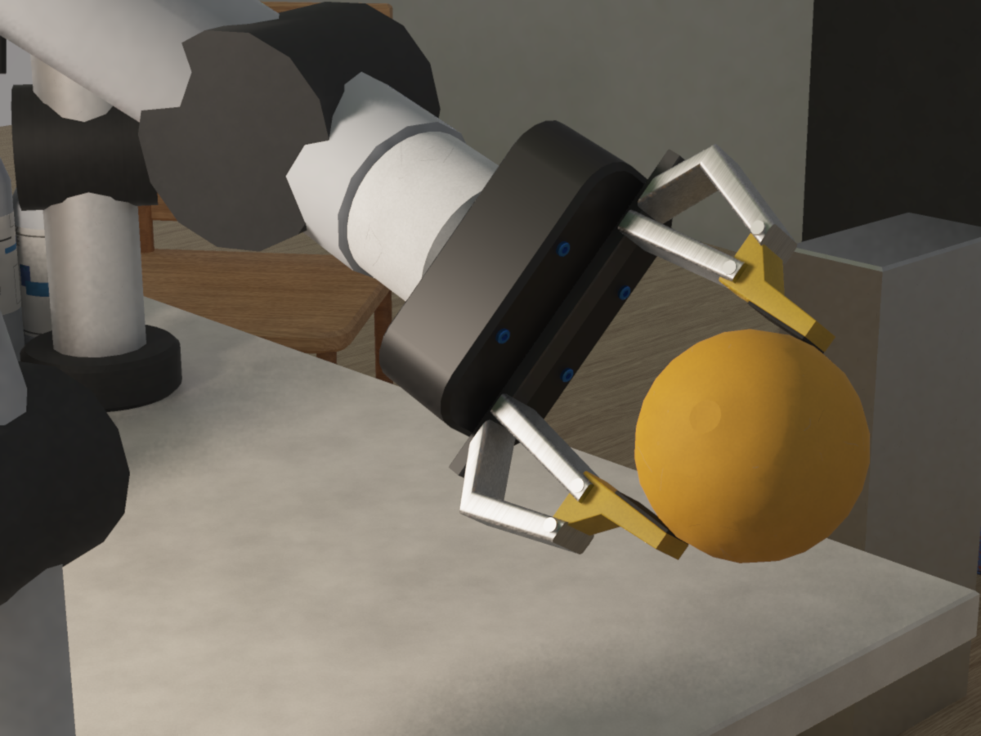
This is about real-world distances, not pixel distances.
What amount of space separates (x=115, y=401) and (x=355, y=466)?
20.6 centimetres

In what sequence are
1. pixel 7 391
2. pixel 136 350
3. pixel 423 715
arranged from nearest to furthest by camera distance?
pixel 7 391
pixel 423 715
pixel 136 350

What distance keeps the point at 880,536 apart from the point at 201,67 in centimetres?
175.1

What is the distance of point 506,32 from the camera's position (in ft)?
17.685

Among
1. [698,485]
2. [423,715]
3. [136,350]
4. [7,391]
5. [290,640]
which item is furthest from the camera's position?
[136,350]

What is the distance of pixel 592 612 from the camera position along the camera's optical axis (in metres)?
1.031

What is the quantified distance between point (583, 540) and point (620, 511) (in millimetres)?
25

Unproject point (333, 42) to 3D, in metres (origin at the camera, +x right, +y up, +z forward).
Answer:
(-0.057, 0.119, 0.691)

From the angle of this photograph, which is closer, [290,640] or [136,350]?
[290,640]

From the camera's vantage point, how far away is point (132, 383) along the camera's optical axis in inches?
52.82

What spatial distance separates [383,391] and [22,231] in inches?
12.13

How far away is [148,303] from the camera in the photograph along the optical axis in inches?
63.27

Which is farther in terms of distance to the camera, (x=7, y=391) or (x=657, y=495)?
(x=7, y=391)

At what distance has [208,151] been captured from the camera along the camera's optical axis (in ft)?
2.250

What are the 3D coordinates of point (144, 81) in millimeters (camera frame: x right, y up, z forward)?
(-125, 103, 682)

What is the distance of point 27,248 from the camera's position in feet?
4.737

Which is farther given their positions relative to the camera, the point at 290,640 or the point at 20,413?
the point at 290,640

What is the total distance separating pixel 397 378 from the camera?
0.627 metres

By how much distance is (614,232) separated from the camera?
620 mm

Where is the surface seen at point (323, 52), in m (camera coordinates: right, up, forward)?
(-0.060, 0.113, 0.680)

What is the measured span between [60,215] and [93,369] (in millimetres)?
110

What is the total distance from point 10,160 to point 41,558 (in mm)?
5393

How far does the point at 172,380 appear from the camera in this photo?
4.500 feet
